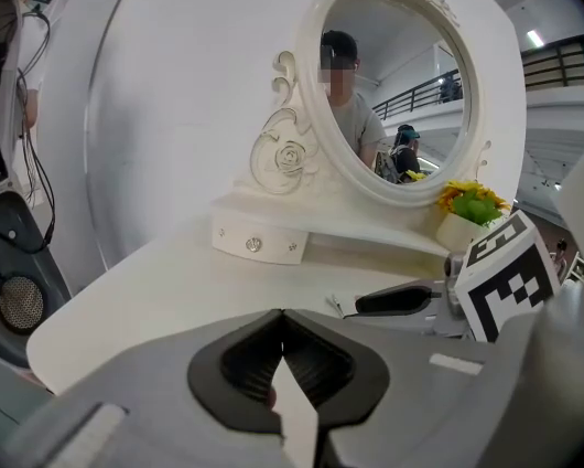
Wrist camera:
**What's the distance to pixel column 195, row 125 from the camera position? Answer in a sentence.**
In camera coordinates, pixel column 195, row 125 has a depth of 36.2cm.

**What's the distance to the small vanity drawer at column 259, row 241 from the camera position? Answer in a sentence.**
In camera coordinates, the small vanity drawer at column 259, row 241 has a depth of 27.3cm.

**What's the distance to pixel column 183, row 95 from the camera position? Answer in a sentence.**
In camera coordinates, pixel column 183, row 95 has a depth of 32.7cm.

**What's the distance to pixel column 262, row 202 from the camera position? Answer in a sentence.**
In camera coordinates, pixel column 262, row 202 has a depth of 33.2cm.

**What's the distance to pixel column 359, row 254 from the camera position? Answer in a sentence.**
In camera coordinates, pixel column 359, row 254 has a depth of 39.8cm.

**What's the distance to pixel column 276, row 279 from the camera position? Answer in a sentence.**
In camera coordinates, pixel column 276, row 279 has a depth of 25.8cm.

